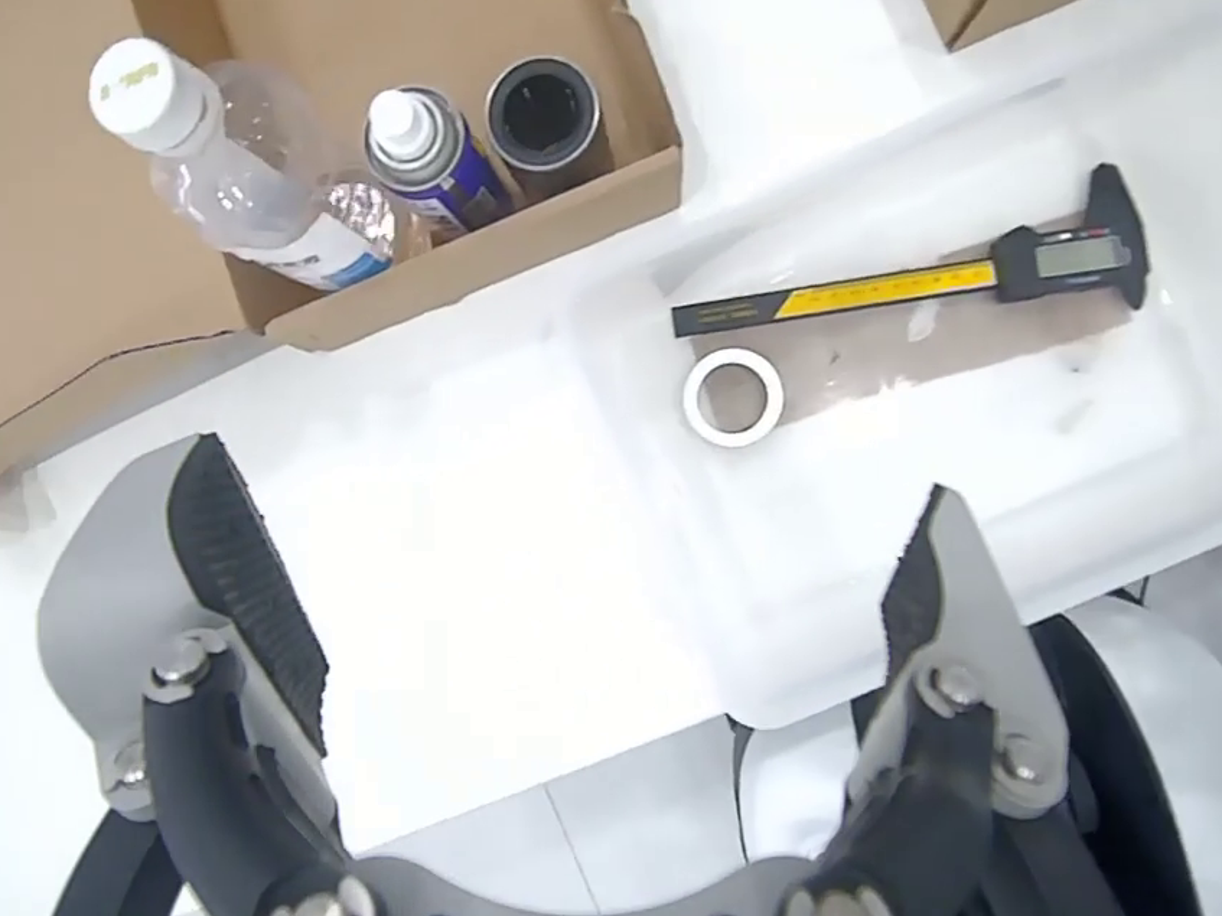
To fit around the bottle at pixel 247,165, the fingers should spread 6.1 centimetres.
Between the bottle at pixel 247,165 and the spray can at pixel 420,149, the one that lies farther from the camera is the spray can.
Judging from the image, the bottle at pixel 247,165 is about 12.5 centimetres long.
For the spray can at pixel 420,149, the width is 4.0 centimetres.
